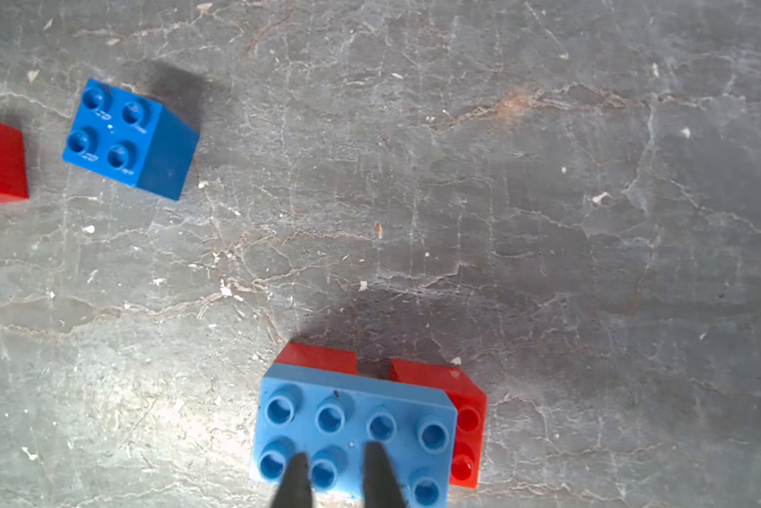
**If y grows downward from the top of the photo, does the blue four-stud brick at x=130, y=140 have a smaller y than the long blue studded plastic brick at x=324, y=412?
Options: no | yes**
yes

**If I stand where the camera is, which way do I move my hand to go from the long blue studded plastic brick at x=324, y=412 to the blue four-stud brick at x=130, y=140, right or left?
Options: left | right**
left

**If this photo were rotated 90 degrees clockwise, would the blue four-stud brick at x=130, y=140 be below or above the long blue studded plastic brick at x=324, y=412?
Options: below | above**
above

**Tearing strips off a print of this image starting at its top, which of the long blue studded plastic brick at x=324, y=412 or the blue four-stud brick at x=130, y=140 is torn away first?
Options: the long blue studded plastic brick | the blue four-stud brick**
the blue four-stud brick

